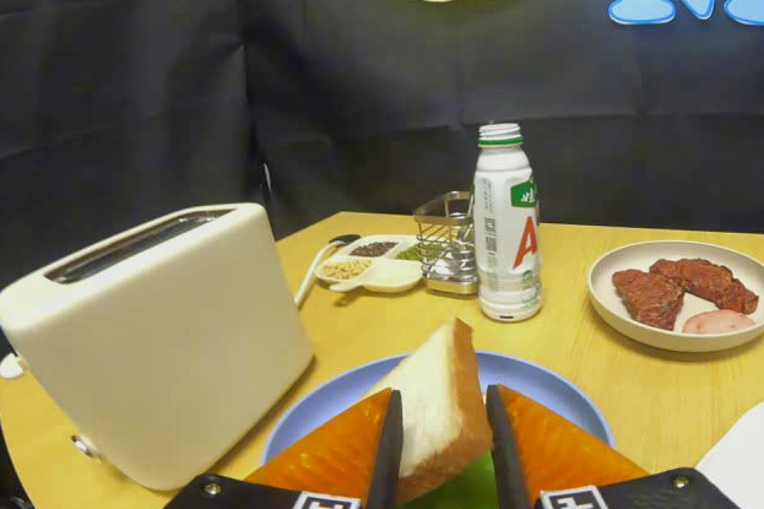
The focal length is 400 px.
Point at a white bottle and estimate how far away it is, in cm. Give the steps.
Pixel: (505, 226)
Endpoints: (473, 224), (539, 221)
Span in pixels = √((539 - 473)² + (224 - 221)²) = 66 px
Real span ≈ 6.0 cm
Distance from the camera = focal length · real span / span in pixels = 400 · 6.0 / 66 = 36.4 cm
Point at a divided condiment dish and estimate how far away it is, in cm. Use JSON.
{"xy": [362, 256], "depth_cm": 57.5}
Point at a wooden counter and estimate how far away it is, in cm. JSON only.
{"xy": [659, 393], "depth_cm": 23.3}
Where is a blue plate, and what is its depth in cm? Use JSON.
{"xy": [554, 393], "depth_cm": 22.2}
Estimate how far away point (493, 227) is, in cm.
35.1
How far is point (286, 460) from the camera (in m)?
0.084
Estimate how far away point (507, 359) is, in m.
0.248
